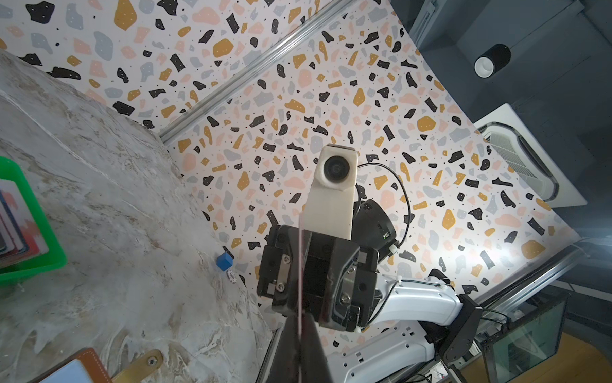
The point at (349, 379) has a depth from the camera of 392 mm.
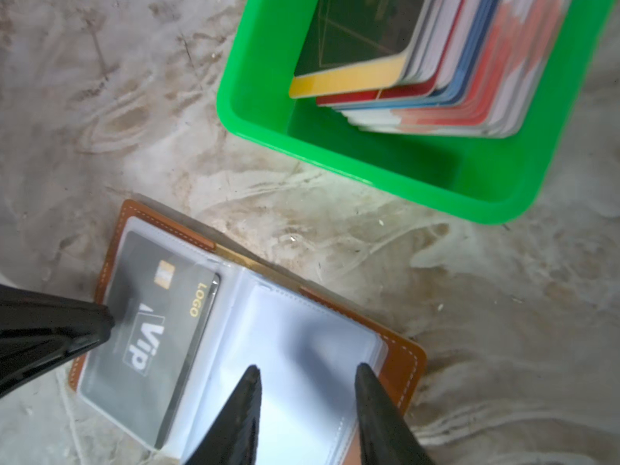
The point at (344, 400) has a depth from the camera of 111 mm.
